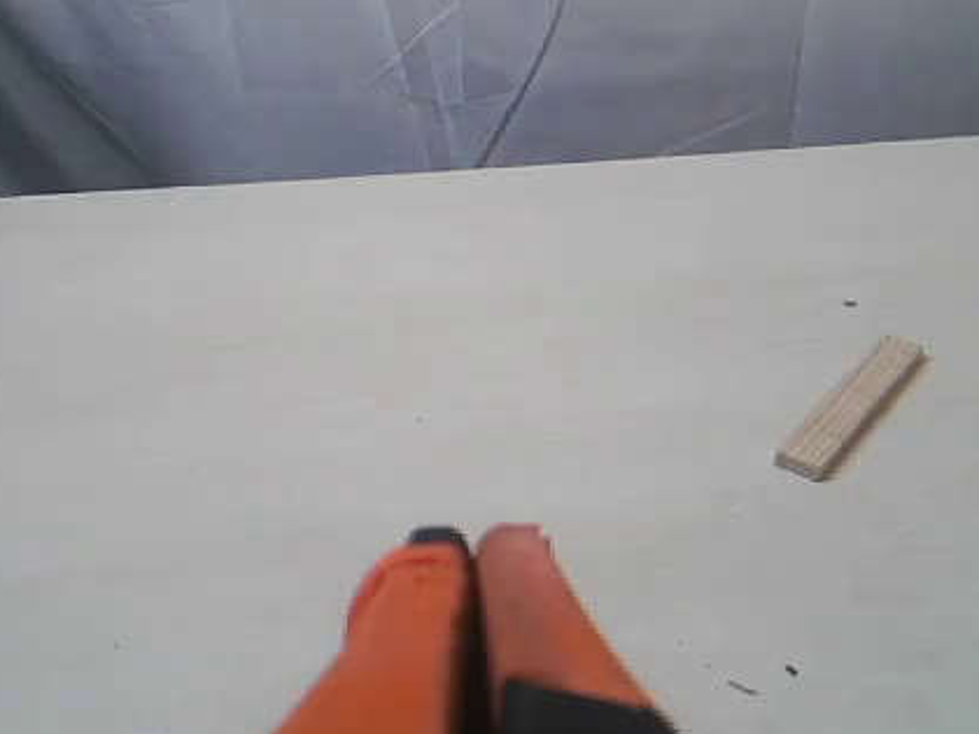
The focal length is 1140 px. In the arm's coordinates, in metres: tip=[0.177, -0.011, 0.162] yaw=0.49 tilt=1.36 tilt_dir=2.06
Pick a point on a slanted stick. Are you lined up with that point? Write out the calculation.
Slanted stick: pixel (854, 406)
Spot straight below the gripper: below the picture
Offset right in the picture ~ 0.161 m
Offset up in the picture ~ 0.297 m
Picture right, in the arm's axes = (cos(yaw), sin(yaw)) = (cos(0.49), sin(0.49)) = (0.882, 0.471)
Picture up, in the arm's axes = (-sin(yaw), cos(yaw)) = (-0.471, 0.882)
Move = offset right * picture right + offset up * picture up = 0.161 * (0.882, 0.471) + 0.297 * (-0.471, 0.882) = (0.002, 0.338) m
New position = tip + move = (0.177, -0.011) + (0.002, 0.338) = (0.179, 0.327) m
Length of the move = sqrt(0.002**2 + 0.338**2) = 0.338 m
Lined up (within 0.02 m)? 0.338 >= 0.02, so no
